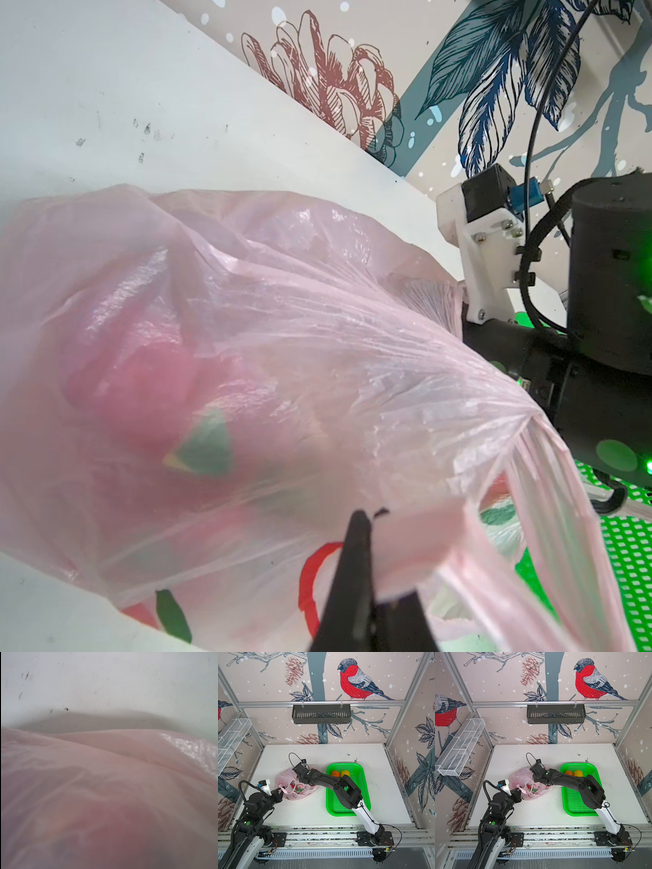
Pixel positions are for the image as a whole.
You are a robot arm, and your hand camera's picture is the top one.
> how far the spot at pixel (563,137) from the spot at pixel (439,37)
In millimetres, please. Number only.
280
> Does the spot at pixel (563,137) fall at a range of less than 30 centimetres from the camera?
no
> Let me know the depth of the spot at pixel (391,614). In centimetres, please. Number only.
6.3
